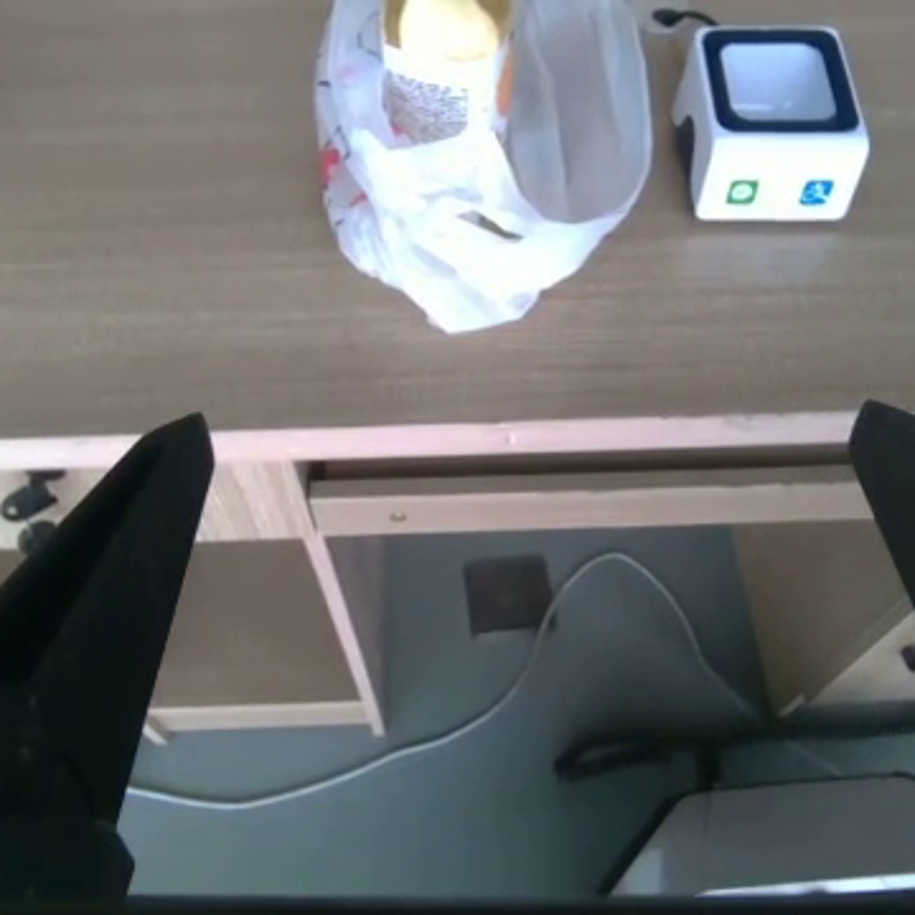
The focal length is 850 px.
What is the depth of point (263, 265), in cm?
50.0
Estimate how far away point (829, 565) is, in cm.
87.8
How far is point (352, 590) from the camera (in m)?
0.75
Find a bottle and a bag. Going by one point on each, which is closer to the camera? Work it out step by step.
Bottle: pixel (446, 36), depth ~ 40.0 cm
Bag: pixel (555, 186), depth ~ 50.0 cm
Depths: 40.0 < 50.0
Answer: bottle
